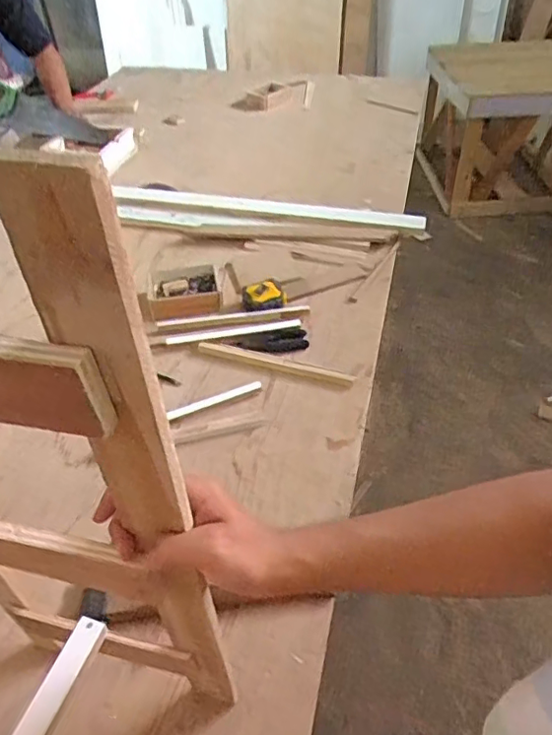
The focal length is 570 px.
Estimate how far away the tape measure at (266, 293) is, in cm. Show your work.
Endpoints: (241, 295), (285, 295)
Actual span ≈ 8.6 cm
Span in pixels = 285 − 241 = 44 px
Depth = focal length × actual span / span in pixels = 570 × 8.6 / 44 = 111.4 cm
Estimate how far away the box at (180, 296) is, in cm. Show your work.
Endpoints: (147, 299), (220, 289)
Actual span ≈ 14.6 cm
Span in pixels = √((220 − 147)² + (299 − 289)²) = 74 px
Depth = focal length × actual span / span in pixels = 570 × 14.6 / 74 = 112.5 cm
